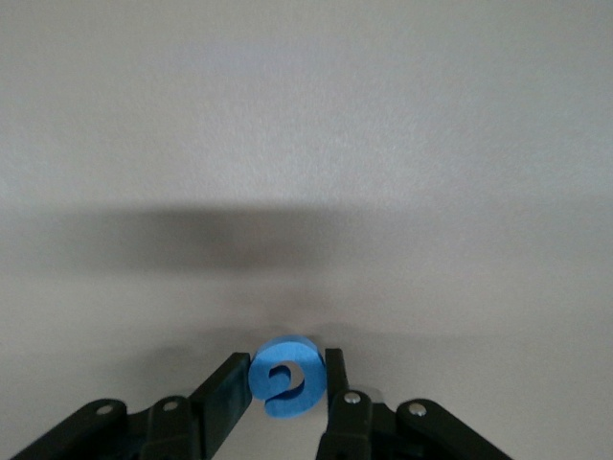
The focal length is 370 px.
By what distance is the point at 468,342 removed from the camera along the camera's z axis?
6.85 inches

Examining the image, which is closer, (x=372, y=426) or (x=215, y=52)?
(x=372, y=426)

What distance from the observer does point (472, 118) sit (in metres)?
0.164

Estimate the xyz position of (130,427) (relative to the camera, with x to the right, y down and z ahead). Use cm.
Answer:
(-5.0, 5.5, 10.3)

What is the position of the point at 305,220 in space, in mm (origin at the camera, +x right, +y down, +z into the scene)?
(-2, -5, 164)

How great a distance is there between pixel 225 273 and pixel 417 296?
8.8 cm

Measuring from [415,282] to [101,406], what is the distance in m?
0.130

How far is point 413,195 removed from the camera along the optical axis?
166 mm

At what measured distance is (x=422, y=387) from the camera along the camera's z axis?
0.175m

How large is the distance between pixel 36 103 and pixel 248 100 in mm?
88

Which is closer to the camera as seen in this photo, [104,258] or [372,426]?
[372,426]

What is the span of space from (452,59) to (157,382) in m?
0.195

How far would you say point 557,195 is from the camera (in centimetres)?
17.0

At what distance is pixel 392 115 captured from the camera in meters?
0.162

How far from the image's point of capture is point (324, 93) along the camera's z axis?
159mm

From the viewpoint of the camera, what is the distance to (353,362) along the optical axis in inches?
6.75

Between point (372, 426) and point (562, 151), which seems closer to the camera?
point (372, 426)

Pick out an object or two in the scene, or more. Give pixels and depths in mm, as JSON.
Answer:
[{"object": "blue letter", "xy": [286, 379], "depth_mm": 156}]
